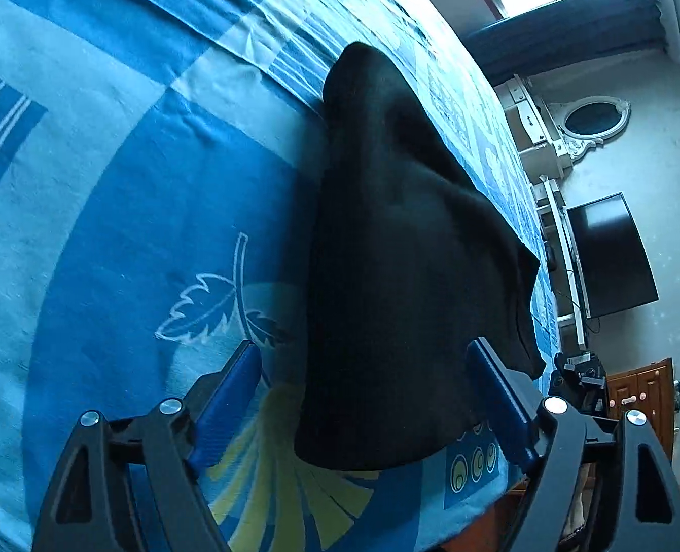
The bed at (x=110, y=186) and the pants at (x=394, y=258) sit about 0.124 meters from each other.
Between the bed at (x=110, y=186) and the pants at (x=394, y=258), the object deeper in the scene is the pants.
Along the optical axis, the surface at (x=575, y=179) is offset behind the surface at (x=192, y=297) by 1.848 meters.
